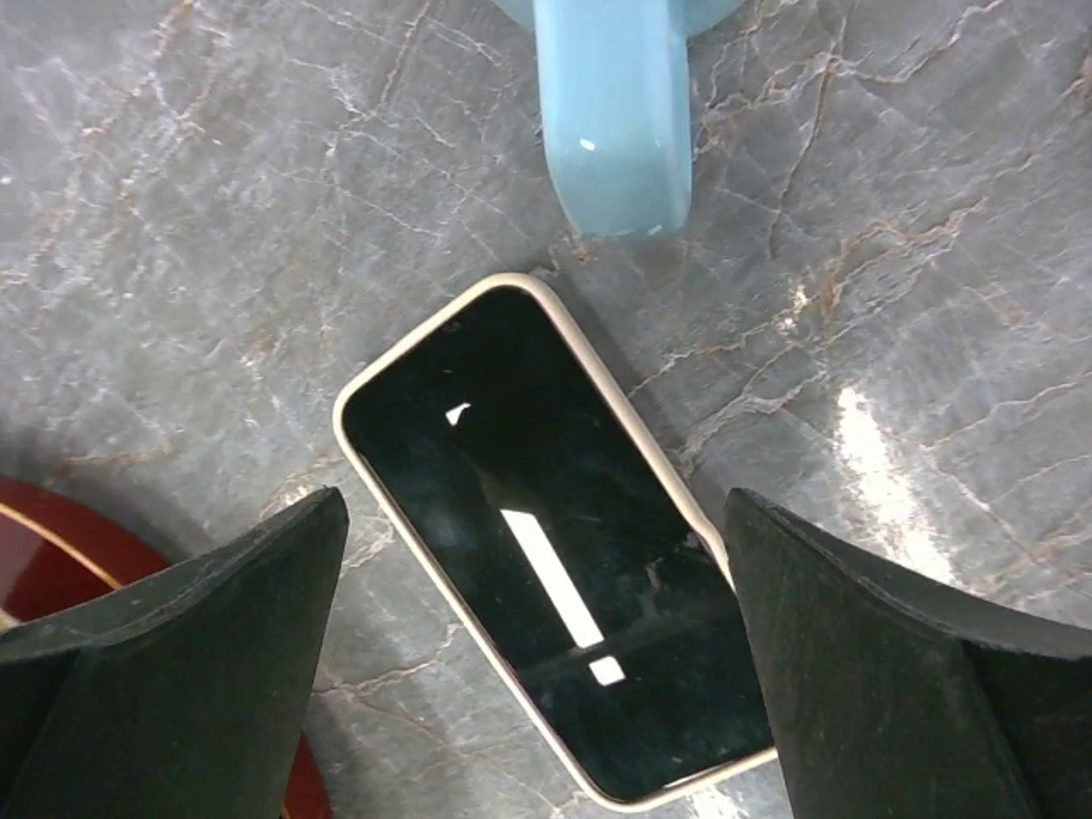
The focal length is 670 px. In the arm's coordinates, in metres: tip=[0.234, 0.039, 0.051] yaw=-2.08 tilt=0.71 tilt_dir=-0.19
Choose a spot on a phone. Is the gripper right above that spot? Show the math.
Phone: at (490, 430)
Going straight down, the gripper lands at: (565, 467)
Error right in the image ≈ -0.020 m
Error up in the image ≈ 0.009 m
Image right, in the arm's axes = (cos(yaw), sin(yaw)) = (cos(-2.08), sin(-2.08)) = (-0.487, -0.873)
Image up, in the arm's axes = (-sin(yaw), cos(yaw)) = (0.873, -0.487)
Move = error right * image right + error up * image up = -0.020 * (-0.487, -0.873) + 0.009 * (0.873, -0.487) = (0.018, 0.013) m
New position = tip + move = (0.234, 0.039) + (0.018, 0.013) = (0.252, 0.052) m
Distance to move = sqrt(0.018^2 + 0.013^2) = 0.022 m
Lined up (within 0.02 m)? 0.022 >= 0.02, so no
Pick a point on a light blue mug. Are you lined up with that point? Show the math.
Light blue mug: at (611, 55)
Going straight down, the gripper lands at: (565, 467)
Error right in the image ≈ 0.027 m
Error up in the image ≈ 0.072 m
Image right, in the arm's axes = (cos(yaw), sin(yaw)) = (cos(-2.08), sin(-2.08)) = (-0.487, -0.873)
Image up, in the arm's axes = (-sin(yaw), cos(yaw)) = (0.873, -0.487)
Move = error right * image right + error up * image up = 0.027 * (-0.487, -0.873) + 0.072 * (0.873, -0.487) = (0.050, -0.059) m
New position = tip + move = (0.234, 0.039) + (0.050, -0.059) = (0.284, -0.020) m
Distance to move = sqrt(0.050^2 + (-0.059)^2) = 0.077 m
Lined up (within 0.02 m)? 0.077 >= 0.02, so no
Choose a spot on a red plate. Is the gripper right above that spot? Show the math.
Red plate: at (77, 541)
Going straight down, the gripper lands at: (565, 467)
Error right in the image ≈ -0.157 m
Error up in the image ≈ -0.031 m
Image right, in the arm's axes = (cos(yaw), sin(yaw)) = (cos(-2.08), sin(-2.08)) = (-0.487, -0.873)
Image up, in the arm's axes = (-sin(yaw), cos(yaw)) = (0.873, -0.487)
Move = error right * image right + error up * image up = -0.157 * (-0.487, -0.873) + (-0.031) * (0.873, -0.487) = (0.049, 0.152) m
New position = tip + move = (0.234, 0.039) + (0.049, 0.152) = (0.283, 0.191) m
Distance to move = sqrt(0.049^2 + 0.152^2) = 0.160 m
Lined up (within 0.02 m)? 0.160 >= 0.02, so no
